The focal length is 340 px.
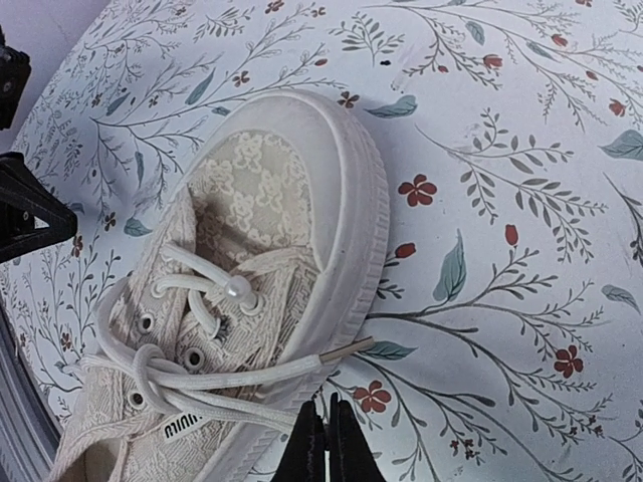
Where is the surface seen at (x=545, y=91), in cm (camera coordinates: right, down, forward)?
(11.9, -7.9, 14.6)

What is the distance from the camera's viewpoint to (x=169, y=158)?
0.704ft

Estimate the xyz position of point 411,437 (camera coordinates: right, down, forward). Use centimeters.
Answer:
(3.8, 8.5, 12.7)

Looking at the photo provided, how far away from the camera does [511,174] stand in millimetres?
143

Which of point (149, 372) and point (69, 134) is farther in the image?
point (69, 134)

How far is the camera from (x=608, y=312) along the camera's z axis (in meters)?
0.112

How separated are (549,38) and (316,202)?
181 mm

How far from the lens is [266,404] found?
0.113 metres

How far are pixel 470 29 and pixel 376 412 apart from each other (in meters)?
0.217

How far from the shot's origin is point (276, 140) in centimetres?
12.5

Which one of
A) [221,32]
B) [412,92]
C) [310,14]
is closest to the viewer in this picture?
[412,92]

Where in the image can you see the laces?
[151,367]

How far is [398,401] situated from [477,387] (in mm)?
35

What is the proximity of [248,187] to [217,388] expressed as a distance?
0.079 m

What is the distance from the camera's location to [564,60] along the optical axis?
146 mm

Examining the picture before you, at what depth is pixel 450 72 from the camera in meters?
0.166

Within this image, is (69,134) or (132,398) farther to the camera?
(69,134)

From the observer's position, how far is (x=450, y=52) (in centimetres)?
16.9
